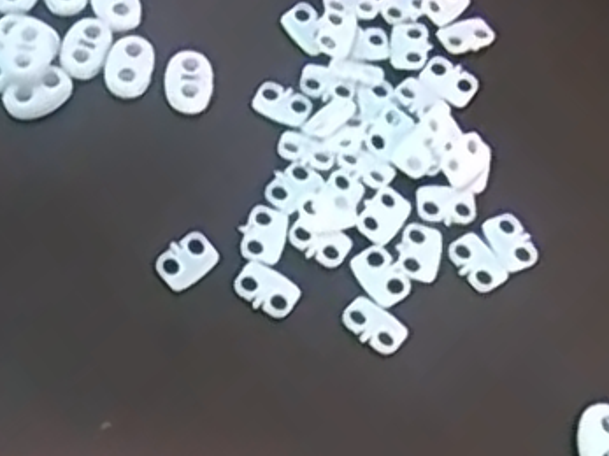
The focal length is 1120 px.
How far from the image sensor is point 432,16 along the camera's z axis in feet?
1.276

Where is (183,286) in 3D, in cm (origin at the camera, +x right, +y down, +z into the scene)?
(-3.6, 1.7, 32.9)

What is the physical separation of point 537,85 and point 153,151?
0.439 feet

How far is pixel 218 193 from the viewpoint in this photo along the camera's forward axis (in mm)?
340

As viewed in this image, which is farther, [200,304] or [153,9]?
[153,9]

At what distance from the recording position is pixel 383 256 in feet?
1.125

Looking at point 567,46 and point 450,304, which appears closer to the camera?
point 450,304

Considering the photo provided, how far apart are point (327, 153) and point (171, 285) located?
0.067 meters

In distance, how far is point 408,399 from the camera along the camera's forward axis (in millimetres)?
326

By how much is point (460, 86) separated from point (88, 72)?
0.404 ft

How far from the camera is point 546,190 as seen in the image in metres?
0.365

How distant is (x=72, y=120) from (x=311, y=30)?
0.284 feet

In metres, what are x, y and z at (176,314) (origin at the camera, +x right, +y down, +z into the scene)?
(-0.037, 0.025, 0.325)

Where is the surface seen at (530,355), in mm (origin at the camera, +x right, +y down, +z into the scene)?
(66, 37, 336)

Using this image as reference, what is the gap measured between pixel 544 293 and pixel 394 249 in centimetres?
4.7

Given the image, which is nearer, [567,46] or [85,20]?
[85,20]

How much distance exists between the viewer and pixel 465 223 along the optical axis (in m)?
0.355

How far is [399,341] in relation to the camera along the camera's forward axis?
333 mm

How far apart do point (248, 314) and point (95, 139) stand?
0.243ft

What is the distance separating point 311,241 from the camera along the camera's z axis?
1.120ft

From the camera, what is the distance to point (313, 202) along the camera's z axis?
1.134 ft
